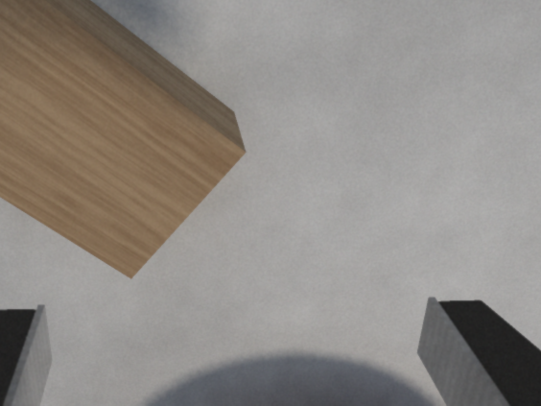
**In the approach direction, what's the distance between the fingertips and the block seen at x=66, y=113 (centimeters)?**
The block seen at x=66, y=113: 5.4 cm.

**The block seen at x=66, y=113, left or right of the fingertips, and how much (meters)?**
About 0.037 m left, I think.

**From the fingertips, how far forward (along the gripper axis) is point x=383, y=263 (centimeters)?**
It's 8.7 cm.

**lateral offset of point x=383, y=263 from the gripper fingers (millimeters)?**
Roughly 61 mm right for point x=383, y=263.

